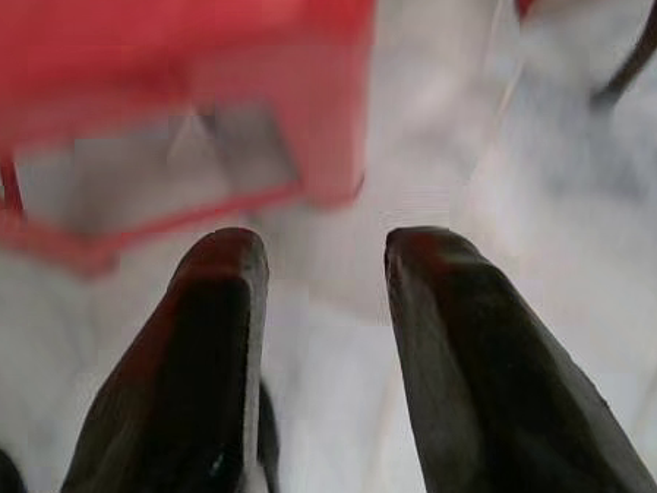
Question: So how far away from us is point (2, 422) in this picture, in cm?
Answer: The camera is 63.0 cm from point (2, 422).

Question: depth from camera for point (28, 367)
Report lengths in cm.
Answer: The depth is 63.2 cm.

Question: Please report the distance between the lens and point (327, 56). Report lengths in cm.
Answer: 23.5 cm, roughly.

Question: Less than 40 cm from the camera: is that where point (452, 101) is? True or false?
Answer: False.

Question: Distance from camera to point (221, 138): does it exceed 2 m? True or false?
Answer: False.

